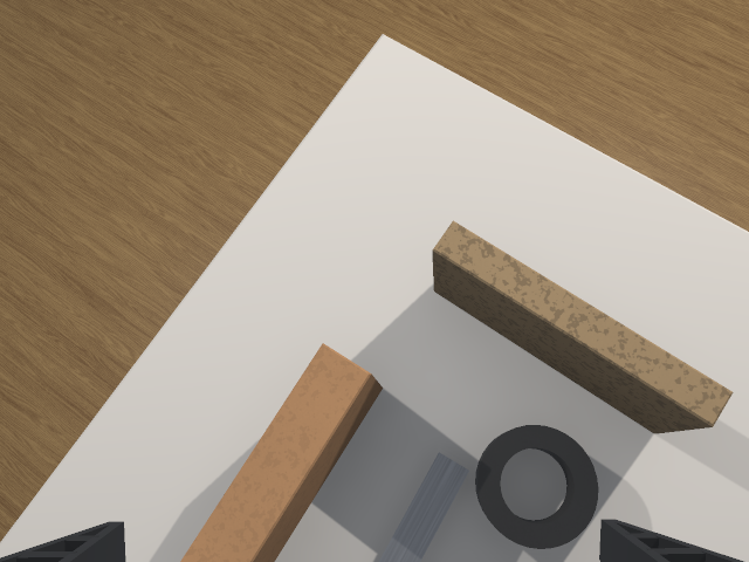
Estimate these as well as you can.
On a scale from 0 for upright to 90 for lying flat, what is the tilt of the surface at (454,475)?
Around 90 degrees
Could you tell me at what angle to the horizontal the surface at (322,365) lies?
Around 0 degrees
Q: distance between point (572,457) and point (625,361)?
Around 63 millimeters
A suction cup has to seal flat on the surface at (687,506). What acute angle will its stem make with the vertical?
Around 0 degrees
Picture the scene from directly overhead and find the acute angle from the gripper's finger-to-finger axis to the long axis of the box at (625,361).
Around 35 degrees
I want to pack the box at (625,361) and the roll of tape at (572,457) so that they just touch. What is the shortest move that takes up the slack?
Around 25 millimeters
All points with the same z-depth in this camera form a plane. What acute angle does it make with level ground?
Around 16 degrees
